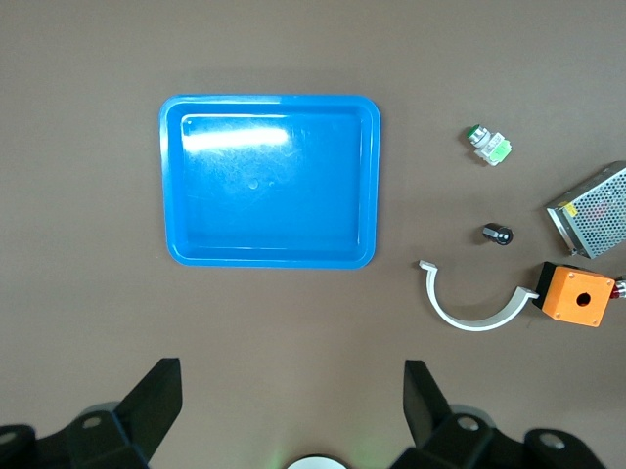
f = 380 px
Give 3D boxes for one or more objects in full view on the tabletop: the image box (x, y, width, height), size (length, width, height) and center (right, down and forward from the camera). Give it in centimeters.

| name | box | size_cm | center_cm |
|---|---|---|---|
| black cylindrical part | [482, 223, 32, 22] | [3.4, 2.4, 5.0] | [28.5, -0.4, 58.8] |
| blue plastic tray | [159, 95, 221, 174] | [32.6, 25.9, 3.0] | [-6.5, -7.8, 59.5] |

